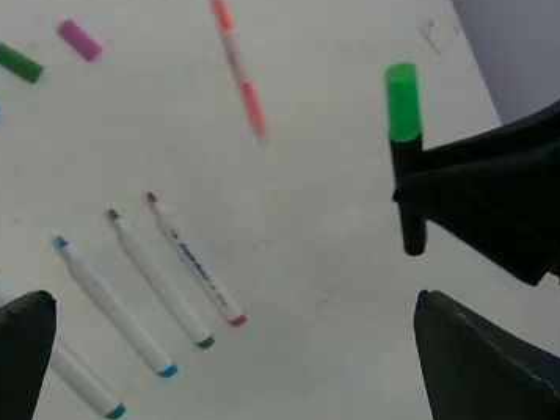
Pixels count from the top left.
nearest to cam (point (198, 238)|point (552, 152)) ... Point (552, 152).
depth at point (30, 77) ... 39 cm.
point (151, 38) range from camera ... 46 cm.
depth reading for point (207, 373) ... 41 cm.
